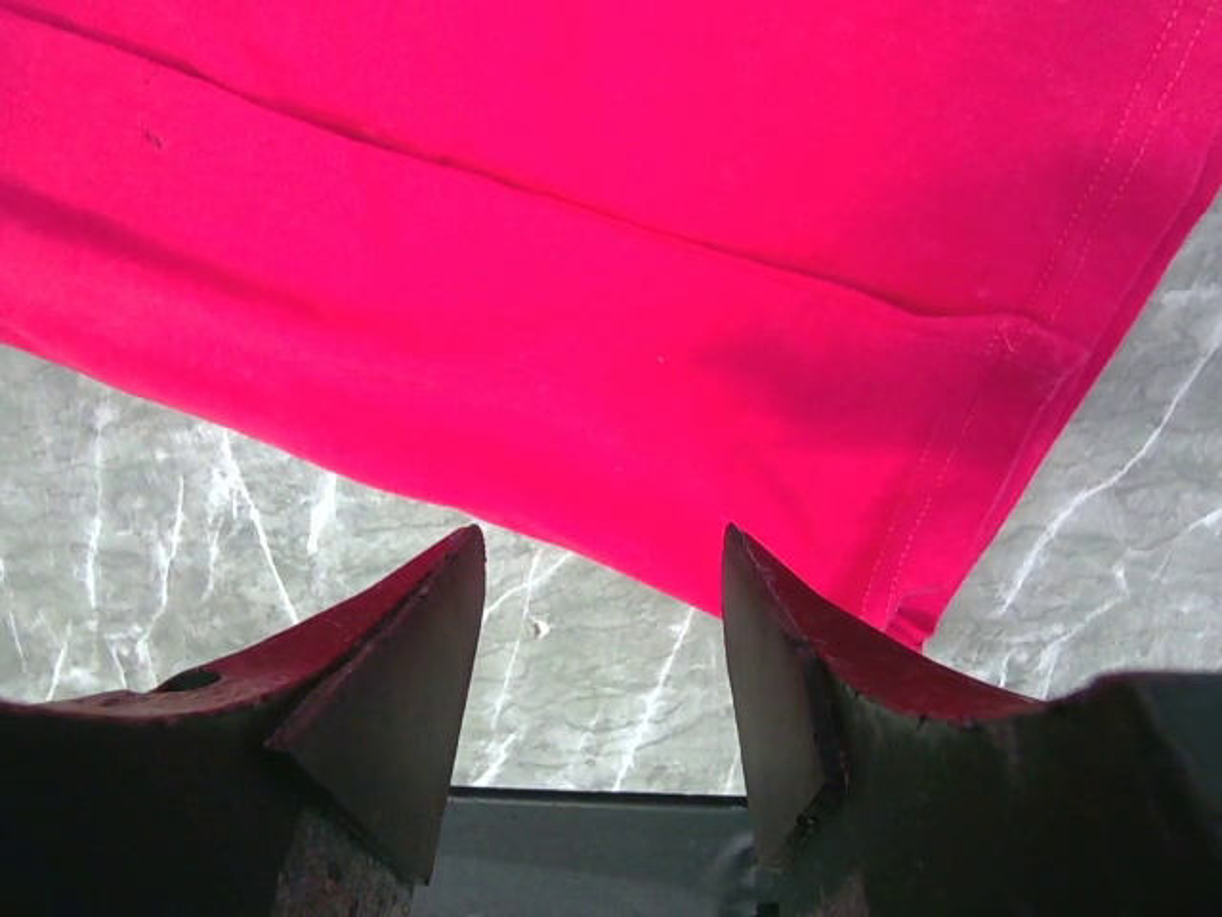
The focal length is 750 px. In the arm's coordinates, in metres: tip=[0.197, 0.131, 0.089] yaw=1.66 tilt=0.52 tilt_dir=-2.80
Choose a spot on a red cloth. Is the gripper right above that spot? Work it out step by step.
Red cloth: pixel (617, 277)
Going straight down, the gripper lands at: (647, 425)
Error right in the picture ≈ -0.007 m
Error up in the picture ≈ 0.042 m
Picture right, in the arm's axes = (cos(yaw), sin(yaw)) = (cos(1.66), sin(1.66)) = (-0.089, 0.996)
Picture up, in the arm's axes = (-sin(yaw), cos(yaw)) = (-0.996, -0.089)
Move = error right × picture right + error up × picture up = -0.007 × (-0.089, 0.996) + 0.042 × (-0.996, -0.089) = (-0.041, -0.011) m
New position = tip + move = (0.197, 0.131) + (-0.041, -0.011) = (0.156, 0.120) m
Distance to move = √((-0.041)² + (-0.011)²) = 0.042 m
Lined up (within 0.02 m)? 0.042 ≥ 0.02, so no
